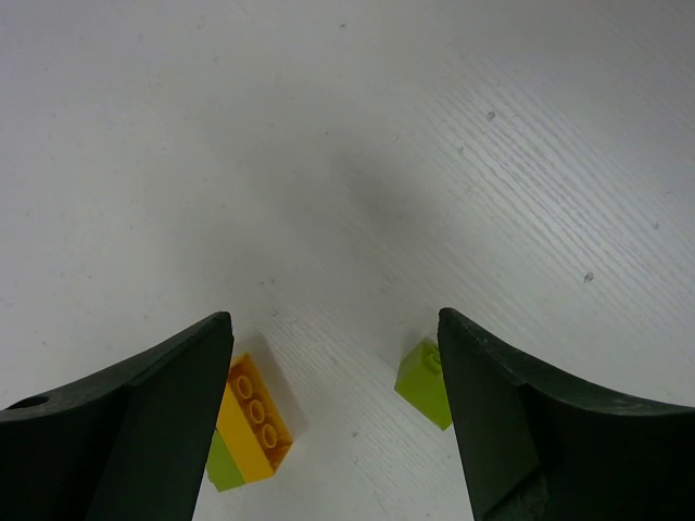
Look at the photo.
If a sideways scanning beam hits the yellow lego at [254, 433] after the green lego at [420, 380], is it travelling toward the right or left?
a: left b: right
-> a
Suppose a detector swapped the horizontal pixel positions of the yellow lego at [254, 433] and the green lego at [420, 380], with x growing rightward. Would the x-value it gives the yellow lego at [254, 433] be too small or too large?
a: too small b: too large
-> b
